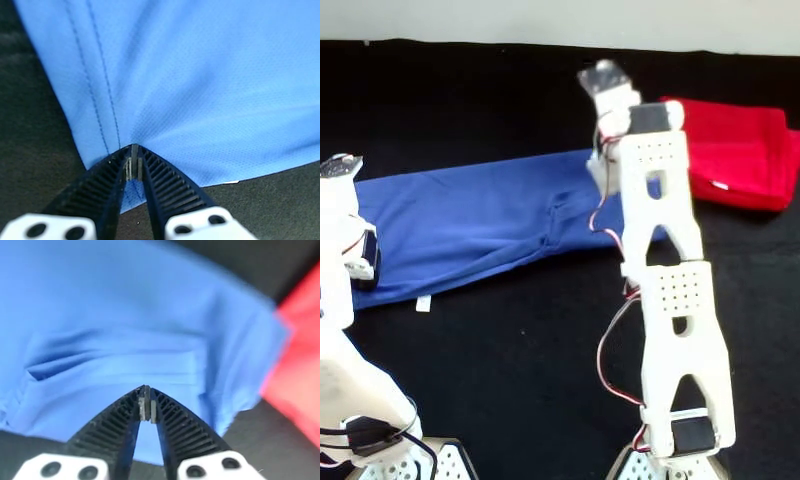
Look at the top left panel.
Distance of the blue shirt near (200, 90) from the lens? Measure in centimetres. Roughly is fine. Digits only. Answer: 12
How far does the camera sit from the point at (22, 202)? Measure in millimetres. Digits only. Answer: 158
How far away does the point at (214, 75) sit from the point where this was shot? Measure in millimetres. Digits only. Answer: 122
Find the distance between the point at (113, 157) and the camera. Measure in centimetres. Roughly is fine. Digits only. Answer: 11
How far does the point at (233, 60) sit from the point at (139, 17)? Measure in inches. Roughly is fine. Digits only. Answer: 2
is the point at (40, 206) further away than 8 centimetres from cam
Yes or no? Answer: Yes
